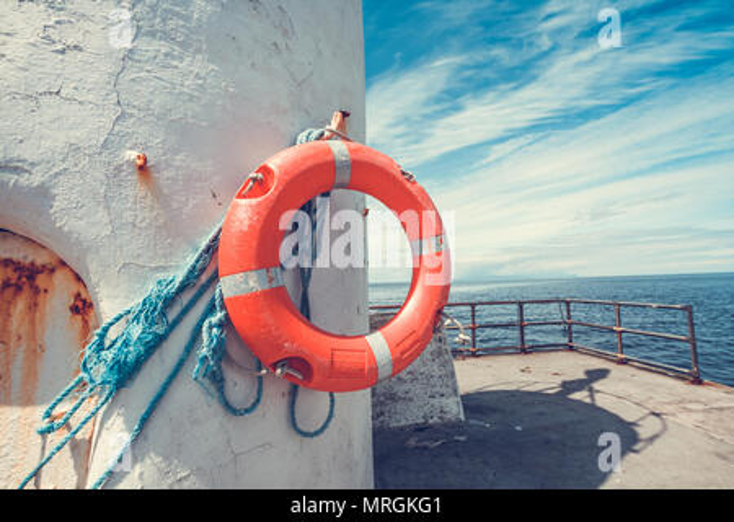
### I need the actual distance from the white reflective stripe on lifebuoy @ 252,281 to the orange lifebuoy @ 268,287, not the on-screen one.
approx. 0.05 m

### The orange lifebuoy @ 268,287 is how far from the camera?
approx. 1.27 m

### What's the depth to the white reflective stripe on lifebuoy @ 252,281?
approx. 1.25 m

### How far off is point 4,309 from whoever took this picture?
approx. 1.26 m

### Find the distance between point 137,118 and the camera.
approx. 1.23 m

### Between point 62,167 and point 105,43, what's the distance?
approx. 0.36 m

